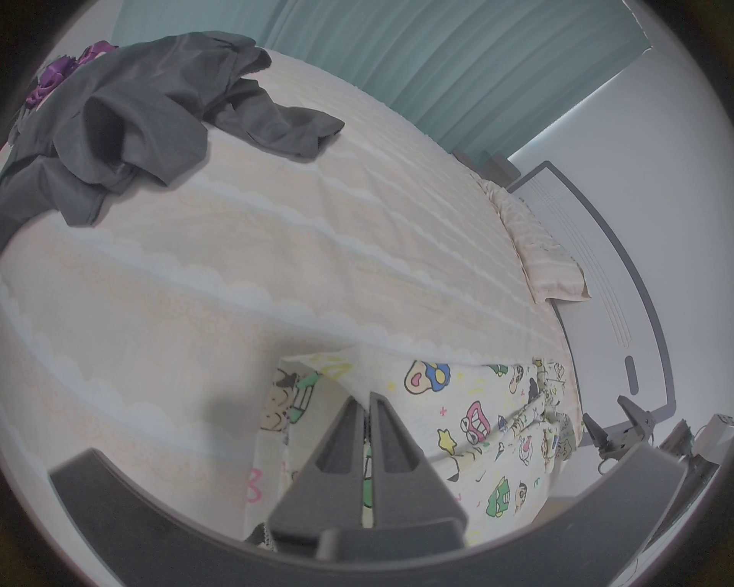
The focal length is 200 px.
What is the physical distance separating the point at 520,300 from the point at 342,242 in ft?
1.521

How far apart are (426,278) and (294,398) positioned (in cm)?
17.0

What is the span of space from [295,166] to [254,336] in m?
0.173

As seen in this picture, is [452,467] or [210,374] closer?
[210,374]

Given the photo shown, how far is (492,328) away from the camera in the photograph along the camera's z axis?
0.255m

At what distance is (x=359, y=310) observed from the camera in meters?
0.140

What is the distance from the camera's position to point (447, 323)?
0.195 meters

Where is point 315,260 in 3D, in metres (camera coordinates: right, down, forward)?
(-0.037, -0.024, 0.140)

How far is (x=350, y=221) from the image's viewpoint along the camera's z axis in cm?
17.9

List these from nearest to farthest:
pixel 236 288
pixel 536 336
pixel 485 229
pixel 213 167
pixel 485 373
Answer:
pixel 236 288, pixel 213 167, pixel 485 373, pixel 536 336, pixel 485 229

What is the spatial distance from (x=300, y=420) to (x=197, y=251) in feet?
0.377

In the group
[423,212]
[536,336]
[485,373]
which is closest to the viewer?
[485,373]

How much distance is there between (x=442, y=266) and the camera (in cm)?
23.9

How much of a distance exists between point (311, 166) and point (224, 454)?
247 mm

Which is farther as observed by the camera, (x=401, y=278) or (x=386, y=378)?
(x=401, y=278)

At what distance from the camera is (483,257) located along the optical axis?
356mm

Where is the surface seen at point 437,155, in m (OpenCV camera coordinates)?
(0.276, -0.531, 0.642)

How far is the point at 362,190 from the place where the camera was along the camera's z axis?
0.706ft

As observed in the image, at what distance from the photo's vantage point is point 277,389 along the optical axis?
9.2 centimetres

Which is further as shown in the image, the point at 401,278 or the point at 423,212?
the point at 423,212

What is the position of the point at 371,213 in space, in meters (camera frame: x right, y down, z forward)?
(0.006, -0.087, 0.204)

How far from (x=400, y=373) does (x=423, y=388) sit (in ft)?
0.082

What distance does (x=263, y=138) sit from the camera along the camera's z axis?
15.9cm
